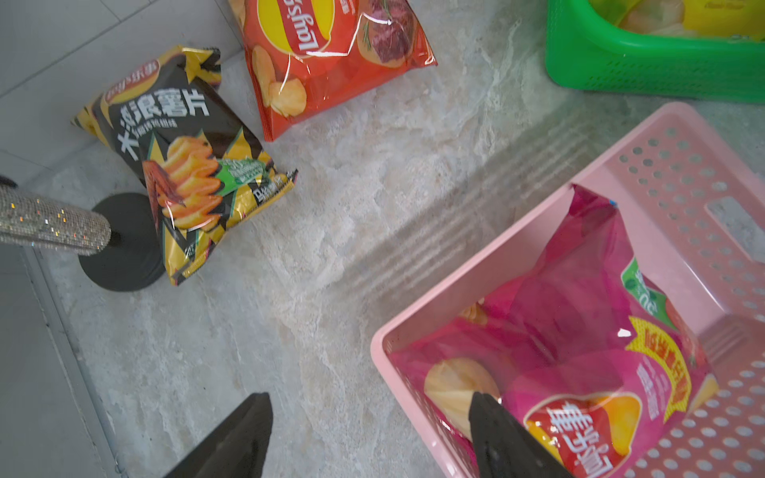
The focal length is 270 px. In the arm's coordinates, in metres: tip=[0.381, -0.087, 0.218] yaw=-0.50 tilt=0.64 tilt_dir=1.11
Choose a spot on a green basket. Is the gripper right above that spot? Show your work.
Green basket: pixel (599, 57)
Going straight down, the gripper lands at: (378, 342)
Gap right in the image ≈ 0.213 m
Gap up in the image ≈ 0.244 m
Image right, in the arm's axes = (cos(yaw), sin(yaw)) = (cos(-0.50), sin(-0.50)) = (0.878, -0.479)
Image up, in the arm's axes = (-sin(yaw), cos(yaw)) = (0.479, 0.878)
Move = gap right × image right + gap up × image up = 0.213 × (0.878, -0.479) + 0.244 × (0.479, 0.878) = (0.304, 0.112) m
Target = tip + move = (0.381, -0.087) + (0.304, 0.112) = (0.685, 0.025) m
Distance to move = √(0.304² + 0.112²) = 0.324 m
Lined up (within 0.02 m)? 0.324 ≥ 0.02, so no
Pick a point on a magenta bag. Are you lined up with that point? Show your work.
Magenta bag: pixel (577, 344)
Going straight down, the gripper lands at: (378, 342)
Gap right in the image ≈ 0.137 m
Gap up in the image ≈ 0.003 m
Image right, in the arm's axes = (cos(yaw), sin(yaw)) = (cos(-0.50), sin(-0.50)) = (0.878, -0.479)
Image up, in the arm's axes = (-sin(yaw), cos(yaw)) = (0.479, 0.878)
Move = gap right × image right + gap up × image up = 0.137 × (0.878, -0.479) + 0.003 × (0.479, 0.878) = (0.122, -0.063) m
Target = tip + move = (0.381, -0.087) + (0.122, -0.063) = (0.503, -0.150) m
Distance to move = √(0.122² + (-0.063)²) = 0.137 m
Lined up (within 0.02 m)? 0.137 ≥ 0.02, so no
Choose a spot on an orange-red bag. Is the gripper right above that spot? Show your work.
Orange-red bag: pixel (325, 50)
Going straight down, the gripper lands at: (378, 342)
Gap right in the image ≈ -0.053 m
Gap up in the image ≈ 0.273 m
Image right, in the arm's axes = (cos(yaw), sin(yaw)) = (cos(-0.50), sin(-0.50)) = (0.878, -0.479)
Image up, in the arm's axes = (-sin(yaw), cos(yaw)) = (0.479, 0.878)
Move = gap right × image right + gap up × image up = -0.053 × (0.878, -0.479) + 0.273 × (0.479, 0.878) = (0.084, 0.265) m
Target = tip + move = (0.381, -0.087) + (0.084, 0.265) = (0.465, 0.178) m
Distance to move = √(0.084² + 0.265²) = 0.278 m
Lined up (within 0.02 m)? 0.278 ≥ 0.02, so no
